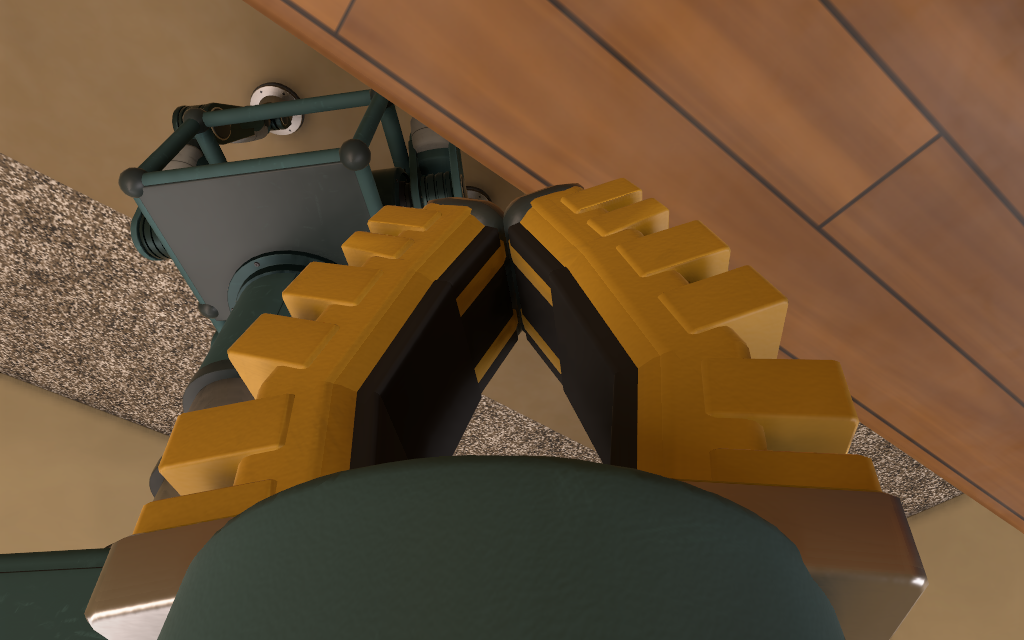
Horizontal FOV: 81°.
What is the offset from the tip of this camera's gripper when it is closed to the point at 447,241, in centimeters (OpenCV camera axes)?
(-1.1, -0.7, -1.4)

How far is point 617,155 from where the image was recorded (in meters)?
0.26

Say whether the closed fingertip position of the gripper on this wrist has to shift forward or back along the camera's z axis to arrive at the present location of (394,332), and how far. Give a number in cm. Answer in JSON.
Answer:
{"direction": "back", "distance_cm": 2.8}

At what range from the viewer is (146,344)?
61.42 inches

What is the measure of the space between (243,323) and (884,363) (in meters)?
0.61

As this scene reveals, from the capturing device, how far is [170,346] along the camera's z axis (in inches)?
61.54

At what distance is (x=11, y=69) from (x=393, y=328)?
1.42m

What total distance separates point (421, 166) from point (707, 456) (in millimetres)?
787

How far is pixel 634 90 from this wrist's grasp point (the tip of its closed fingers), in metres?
0.16

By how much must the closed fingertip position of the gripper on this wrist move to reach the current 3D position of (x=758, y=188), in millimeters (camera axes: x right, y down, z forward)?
(111, -53, 154)

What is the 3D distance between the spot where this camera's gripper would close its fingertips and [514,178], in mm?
165

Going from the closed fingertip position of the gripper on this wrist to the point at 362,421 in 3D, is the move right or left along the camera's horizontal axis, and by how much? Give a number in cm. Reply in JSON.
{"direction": "left", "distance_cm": 2.0}

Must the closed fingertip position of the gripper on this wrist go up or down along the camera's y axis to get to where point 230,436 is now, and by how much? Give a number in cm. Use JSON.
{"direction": "down", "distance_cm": 2.1}

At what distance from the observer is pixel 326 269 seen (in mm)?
100

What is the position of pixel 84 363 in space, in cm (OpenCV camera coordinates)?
(-114.6, 11.7, 161.2)

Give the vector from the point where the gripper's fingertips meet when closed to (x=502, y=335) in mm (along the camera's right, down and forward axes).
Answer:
(-2, 10, 1)

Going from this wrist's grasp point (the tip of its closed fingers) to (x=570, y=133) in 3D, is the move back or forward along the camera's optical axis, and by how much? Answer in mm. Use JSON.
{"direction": "forward", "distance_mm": 138}

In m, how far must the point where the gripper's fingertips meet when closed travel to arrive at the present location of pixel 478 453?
1.78

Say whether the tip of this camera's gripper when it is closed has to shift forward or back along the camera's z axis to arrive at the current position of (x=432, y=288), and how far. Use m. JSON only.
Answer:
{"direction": "back", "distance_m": 0.021}

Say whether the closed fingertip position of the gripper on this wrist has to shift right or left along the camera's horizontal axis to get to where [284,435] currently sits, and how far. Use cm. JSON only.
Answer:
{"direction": "left", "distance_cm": 2.8}
